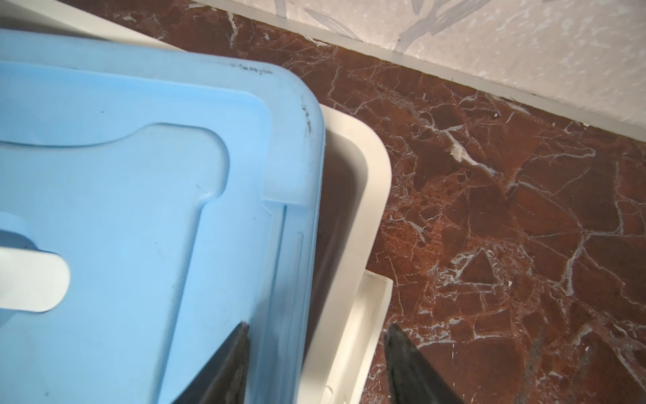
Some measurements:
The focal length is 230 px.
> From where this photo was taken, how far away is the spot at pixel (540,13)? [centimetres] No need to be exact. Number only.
27
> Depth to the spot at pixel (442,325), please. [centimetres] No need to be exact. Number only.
27
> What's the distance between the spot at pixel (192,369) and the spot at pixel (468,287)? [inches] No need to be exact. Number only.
12
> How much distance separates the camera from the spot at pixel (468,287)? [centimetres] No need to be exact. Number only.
28
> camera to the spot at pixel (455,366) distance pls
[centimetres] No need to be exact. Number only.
26
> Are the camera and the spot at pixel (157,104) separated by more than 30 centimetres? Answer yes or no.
no
